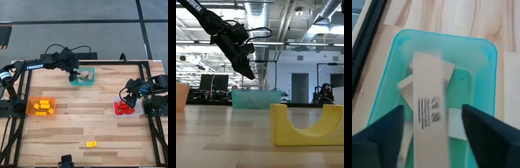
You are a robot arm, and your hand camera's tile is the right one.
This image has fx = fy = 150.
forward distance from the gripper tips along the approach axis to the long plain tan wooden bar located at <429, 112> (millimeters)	75
